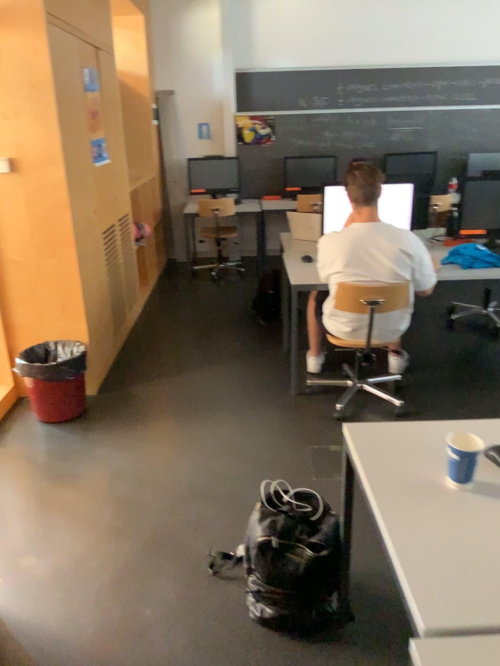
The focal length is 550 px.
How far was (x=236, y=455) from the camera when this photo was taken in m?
2.75

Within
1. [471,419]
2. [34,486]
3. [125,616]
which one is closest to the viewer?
[125,616]

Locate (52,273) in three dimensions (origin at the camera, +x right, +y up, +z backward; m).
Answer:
(-1.13, 0.30, -3.20)

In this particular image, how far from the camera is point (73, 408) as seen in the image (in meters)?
3.10

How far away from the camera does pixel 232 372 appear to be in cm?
367

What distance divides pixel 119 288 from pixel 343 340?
6.51ft

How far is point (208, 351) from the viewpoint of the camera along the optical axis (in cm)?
402

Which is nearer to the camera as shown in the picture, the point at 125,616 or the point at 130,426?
the point at 125,616

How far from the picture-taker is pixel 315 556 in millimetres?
1746

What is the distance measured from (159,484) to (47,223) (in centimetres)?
159

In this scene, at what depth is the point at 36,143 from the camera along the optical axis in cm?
298

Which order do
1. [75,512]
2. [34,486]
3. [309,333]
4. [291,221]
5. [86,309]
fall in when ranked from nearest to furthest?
[75,512] → [34,486] → [86,309] → [309,333] → [291,221]

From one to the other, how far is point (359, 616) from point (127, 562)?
867 mm

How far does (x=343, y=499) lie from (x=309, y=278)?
1.48 metres

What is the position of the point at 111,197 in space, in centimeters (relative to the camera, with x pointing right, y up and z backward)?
(-100, 94, -405)

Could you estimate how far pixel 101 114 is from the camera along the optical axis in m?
3.74

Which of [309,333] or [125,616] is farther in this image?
[309,333]

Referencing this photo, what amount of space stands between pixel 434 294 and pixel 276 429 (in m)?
2.00

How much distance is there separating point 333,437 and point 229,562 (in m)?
1.08

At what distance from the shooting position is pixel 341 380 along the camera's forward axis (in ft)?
11.1

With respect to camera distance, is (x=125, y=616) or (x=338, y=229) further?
(x=338, y=229)

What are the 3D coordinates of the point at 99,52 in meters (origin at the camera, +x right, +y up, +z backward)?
(-0.98, 1.78, -3.61)

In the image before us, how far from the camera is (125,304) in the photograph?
443cm
